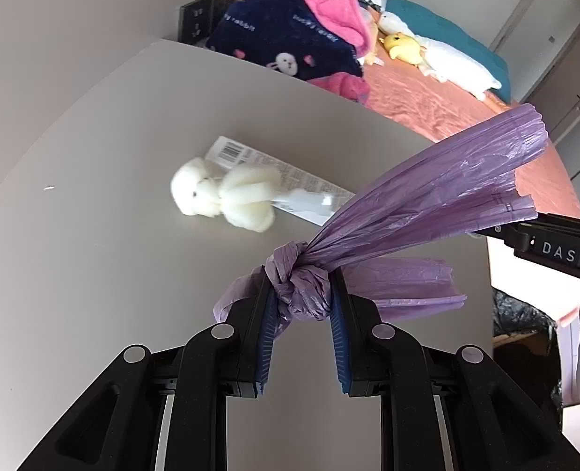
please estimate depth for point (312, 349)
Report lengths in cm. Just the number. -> 18.5
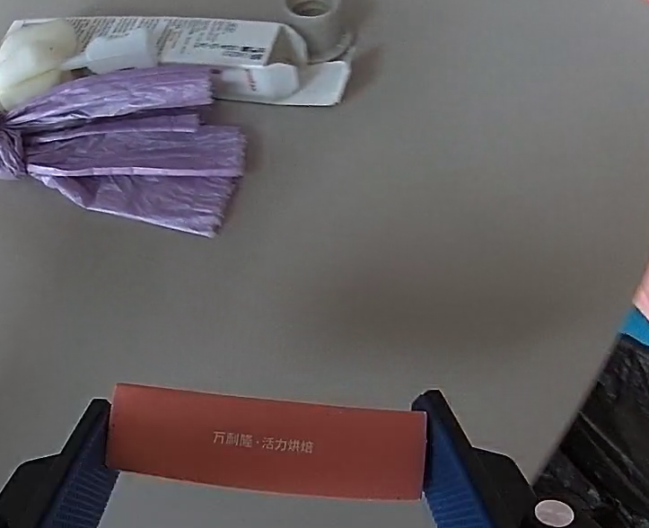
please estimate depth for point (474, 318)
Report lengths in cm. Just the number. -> 18.4
